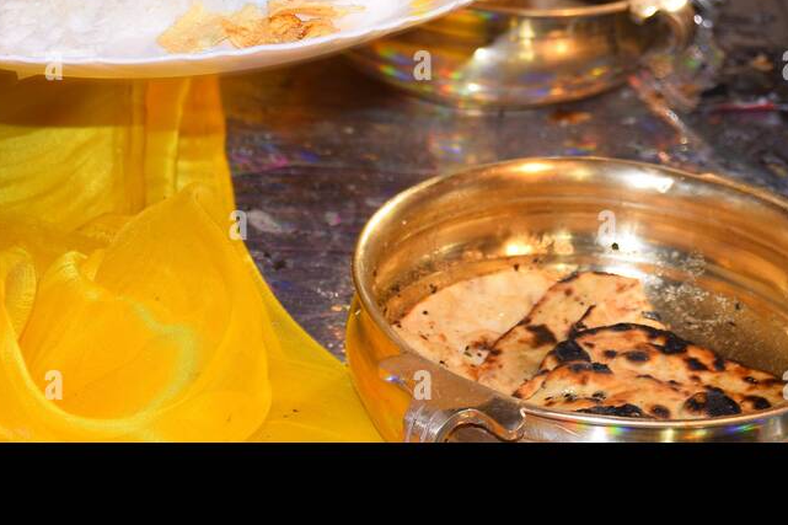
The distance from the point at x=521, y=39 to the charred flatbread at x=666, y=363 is 241 millimetres.
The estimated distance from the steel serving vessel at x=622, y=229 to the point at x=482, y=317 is 90 millimetres.
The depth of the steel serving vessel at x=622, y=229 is 1169 millimetres.
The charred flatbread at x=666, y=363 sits 1078 millimetres from the camera.
